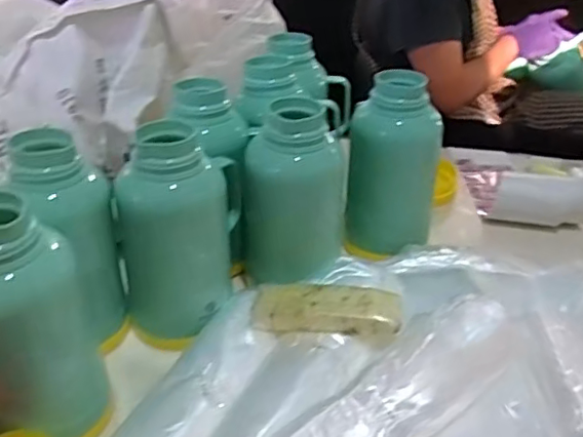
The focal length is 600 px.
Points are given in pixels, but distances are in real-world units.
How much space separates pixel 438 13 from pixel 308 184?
2.797ft

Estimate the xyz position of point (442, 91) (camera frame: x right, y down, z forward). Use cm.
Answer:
(35.1, -29.4, 139.8)

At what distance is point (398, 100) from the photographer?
83.3cm

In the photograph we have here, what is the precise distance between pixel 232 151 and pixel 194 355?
0.281 metres

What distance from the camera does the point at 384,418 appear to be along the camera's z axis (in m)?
0.568

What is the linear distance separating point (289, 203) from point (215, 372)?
0.247 m

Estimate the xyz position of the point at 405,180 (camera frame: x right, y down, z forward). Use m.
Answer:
(0.166, -0.056, 0.877)

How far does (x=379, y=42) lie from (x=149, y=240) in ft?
3.012

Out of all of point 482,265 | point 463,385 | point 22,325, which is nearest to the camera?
point 22,325

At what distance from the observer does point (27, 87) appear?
0.854 metres

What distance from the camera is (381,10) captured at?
1401mm

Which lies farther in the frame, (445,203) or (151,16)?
(445,203)

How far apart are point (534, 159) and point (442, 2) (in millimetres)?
435

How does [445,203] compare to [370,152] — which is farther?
[445,203]

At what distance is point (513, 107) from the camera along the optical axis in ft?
5.250

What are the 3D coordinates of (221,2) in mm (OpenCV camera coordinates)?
(-158, -484, 1352)

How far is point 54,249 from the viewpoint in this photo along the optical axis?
57.4 cm

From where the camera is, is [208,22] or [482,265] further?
[208,22]

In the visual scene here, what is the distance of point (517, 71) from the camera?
76.91 inches

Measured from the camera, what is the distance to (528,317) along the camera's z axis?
70.1 centimetres

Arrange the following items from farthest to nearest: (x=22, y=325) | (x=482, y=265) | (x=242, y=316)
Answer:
(x=482, y=265), (x=242, y=316), (x=22, y=325)

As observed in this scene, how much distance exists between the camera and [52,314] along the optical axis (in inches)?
22.19

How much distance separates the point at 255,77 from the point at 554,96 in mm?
935
